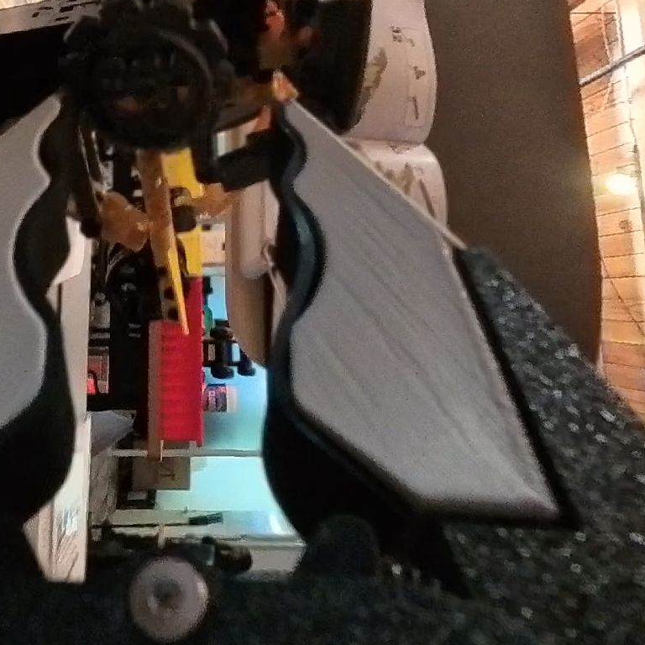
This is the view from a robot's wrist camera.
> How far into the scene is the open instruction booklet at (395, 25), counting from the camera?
17.9 inches
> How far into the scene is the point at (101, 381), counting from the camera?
109.1 inches
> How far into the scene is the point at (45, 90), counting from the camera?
6.7 inches
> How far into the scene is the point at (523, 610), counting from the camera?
2.6 inches
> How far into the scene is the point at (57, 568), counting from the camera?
19.6 inches
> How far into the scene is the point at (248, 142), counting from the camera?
7.3 inches
